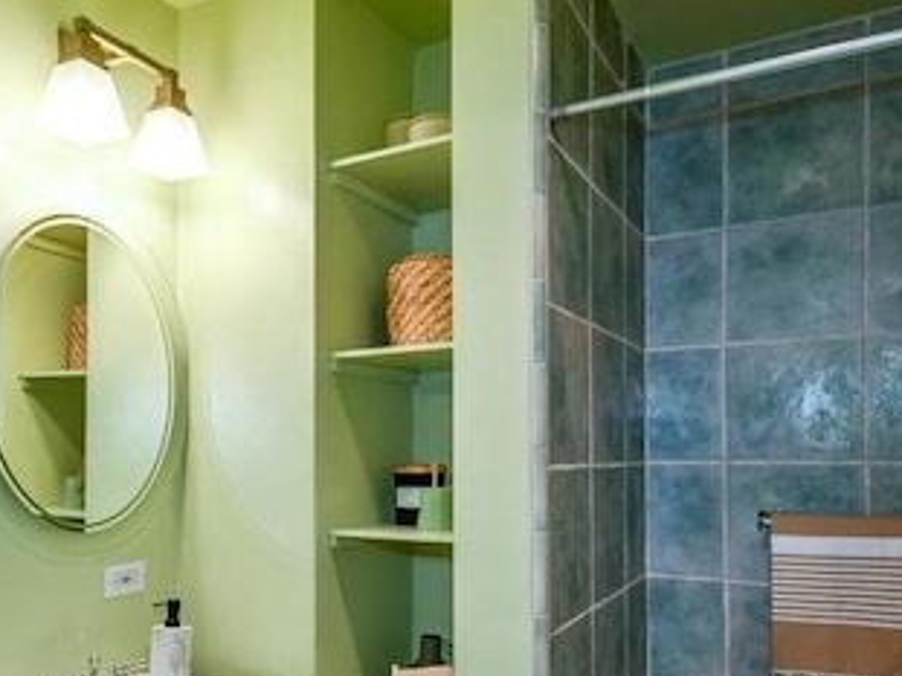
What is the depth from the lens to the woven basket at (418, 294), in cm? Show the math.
Edge pixels: (419, 253), (419, 346)
True size parallel to the image plane ≈ 20.2 cm
Apparent size = 346 − 253 = 93 px
Focal length ≈ 790 px
Distance = focal length × true size ÷ apparent size = 790 × 20.2 ÷ 93 = 171.6 cm
